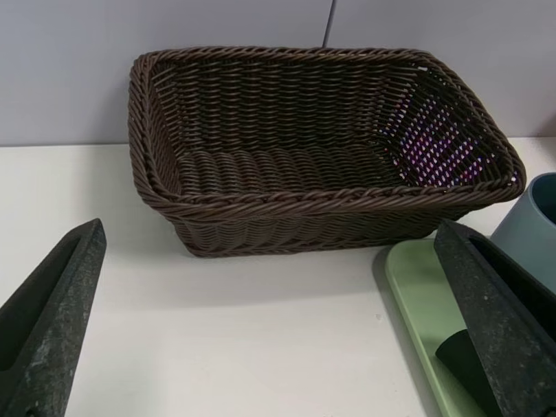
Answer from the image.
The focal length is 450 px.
Sharing only one half of the picture, left or right, which half would mostly leave out the blue-grey cup?
=> left
The blue-grey cup lands on which side, right or left, if the image is flipped side-to-side?
=> left
